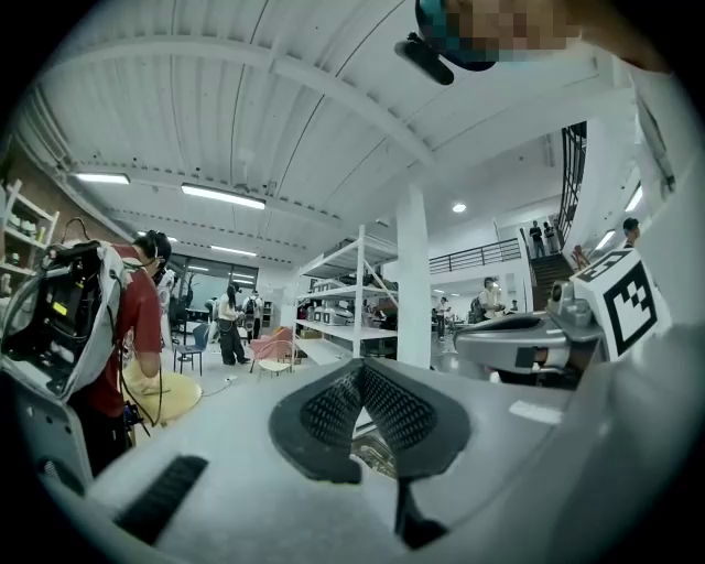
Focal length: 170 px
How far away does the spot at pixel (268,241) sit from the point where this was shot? Roughly 4024 millimetres.
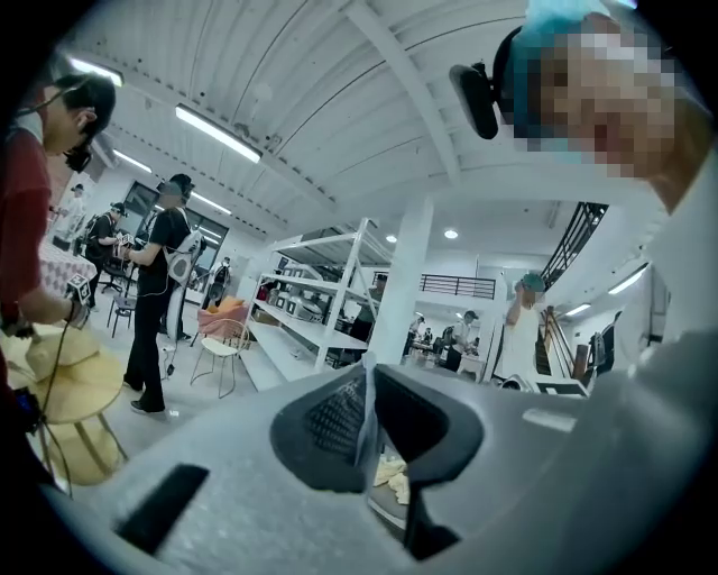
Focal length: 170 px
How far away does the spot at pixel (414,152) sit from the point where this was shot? Roughly 1418 millimetres.
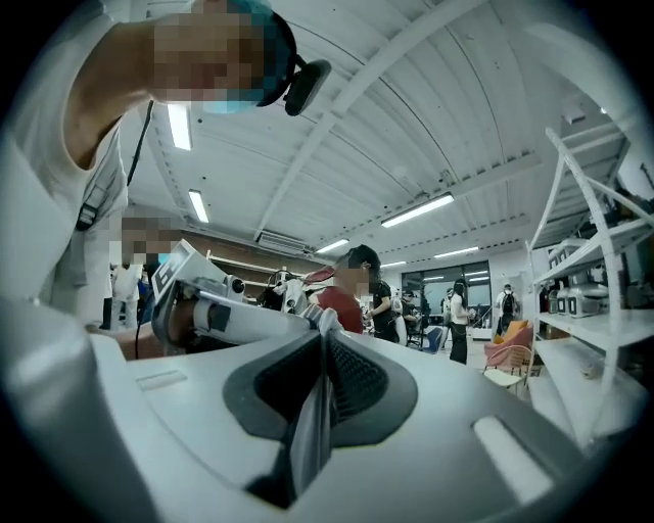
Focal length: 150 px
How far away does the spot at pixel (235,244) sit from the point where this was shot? Roughly 4132 millimetres.
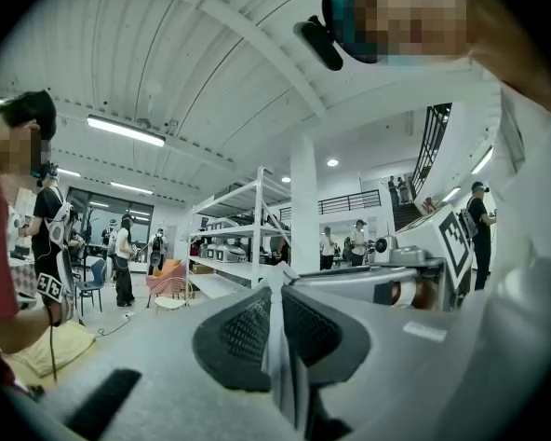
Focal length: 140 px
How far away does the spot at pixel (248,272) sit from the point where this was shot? Roughly 1227 millimetres.
